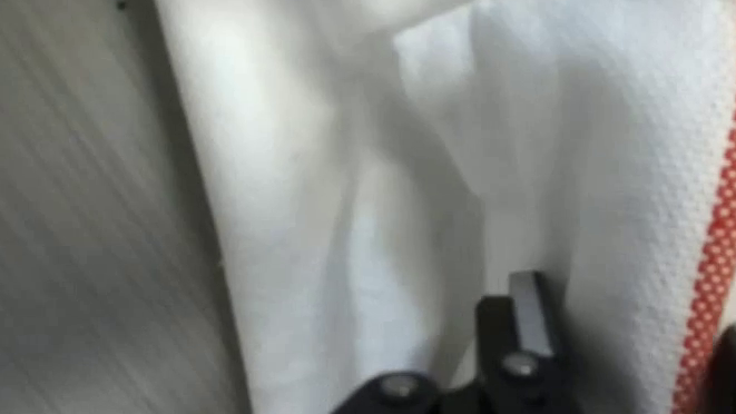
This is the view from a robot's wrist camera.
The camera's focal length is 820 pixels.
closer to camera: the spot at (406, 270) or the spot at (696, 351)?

the spot at (696, 351)

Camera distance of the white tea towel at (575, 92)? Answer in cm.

12.5 centimeters

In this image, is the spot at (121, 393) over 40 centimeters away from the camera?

nope

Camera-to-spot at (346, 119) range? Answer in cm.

17.6 centimeters

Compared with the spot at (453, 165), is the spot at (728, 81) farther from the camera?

nope

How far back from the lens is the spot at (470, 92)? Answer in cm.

14.8 centimeters

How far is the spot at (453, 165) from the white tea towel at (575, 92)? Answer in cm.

5.1 centimeters

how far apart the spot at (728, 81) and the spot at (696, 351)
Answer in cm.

4.1 centimeters

